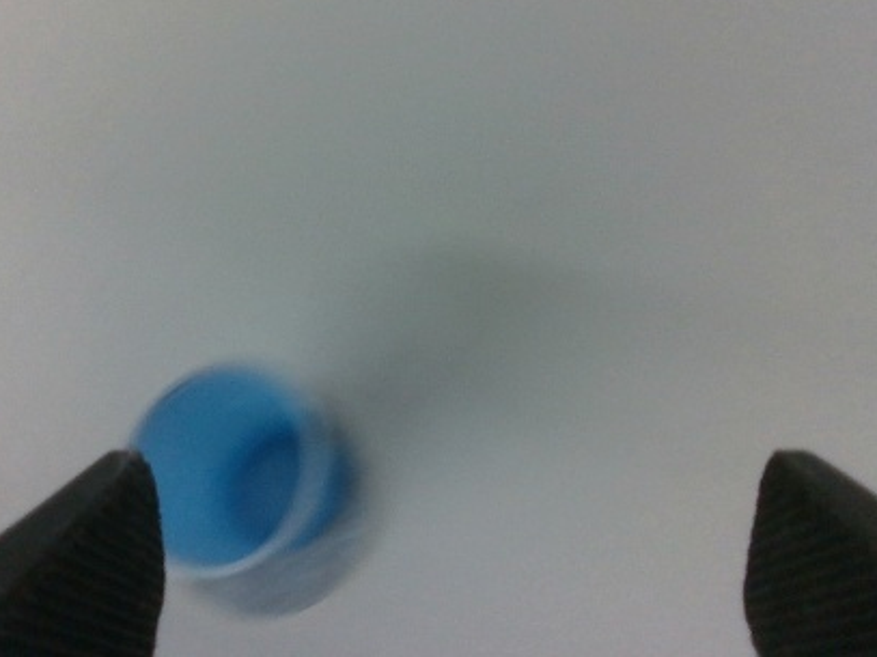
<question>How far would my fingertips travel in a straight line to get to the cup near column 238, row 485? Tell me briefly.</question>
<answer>Close to 27.9 cm.</answer>
